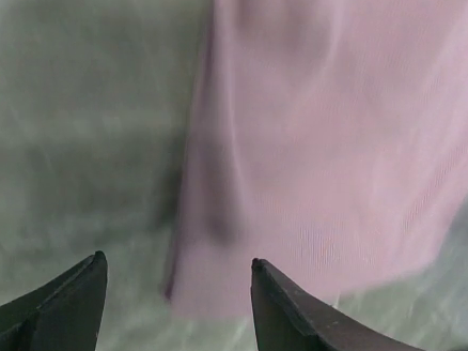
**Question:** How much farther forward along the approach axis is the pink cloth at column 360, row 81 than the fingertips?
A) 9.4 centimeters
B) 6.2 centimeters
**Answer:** A) 9.4 centimeters

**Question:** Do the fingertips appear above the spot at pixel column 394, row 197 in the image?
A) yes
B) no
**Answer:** B) no

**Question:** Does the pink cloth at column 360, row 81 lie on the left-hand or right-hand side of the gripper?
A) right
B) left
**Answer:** A) right

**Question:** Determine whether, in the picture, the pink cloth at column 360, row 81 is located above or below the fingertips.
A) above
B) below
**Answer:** A) above

